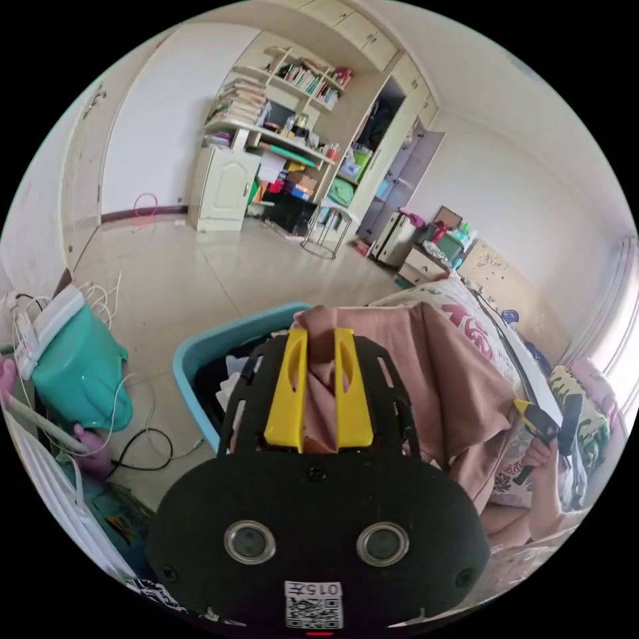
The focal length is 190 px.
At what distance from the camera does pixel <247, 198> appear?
Approx. 1.59 m
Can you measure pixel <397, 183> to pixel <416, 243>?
Approx. 1.57 m
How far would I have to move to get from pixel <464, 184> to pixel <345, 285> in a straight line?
Approx. 3.29 m
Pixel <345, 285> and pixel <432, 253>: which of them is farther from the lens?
Pixel <432, 253>
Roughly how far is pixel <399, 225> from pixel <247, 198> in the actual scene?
Approx. 2.49 m
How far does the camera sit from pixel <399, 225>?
Approx. 2.84 m
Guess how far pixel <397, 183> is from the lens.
Approx. 3.00 m
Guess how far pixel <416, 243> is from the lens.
Approx. 2.73 m
